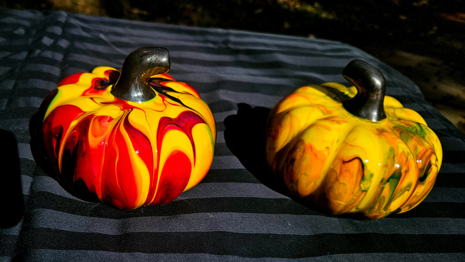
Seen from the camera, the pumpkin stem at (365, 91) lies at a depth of 36.1 centimeters.
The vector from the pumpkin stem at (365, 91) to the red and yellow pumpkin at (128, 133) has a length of 20.2 centimeters.
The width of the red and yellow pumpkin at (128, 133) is 13.9 centimeters.
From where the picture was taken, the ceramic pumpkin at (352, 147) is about 34.0 centimeters away.
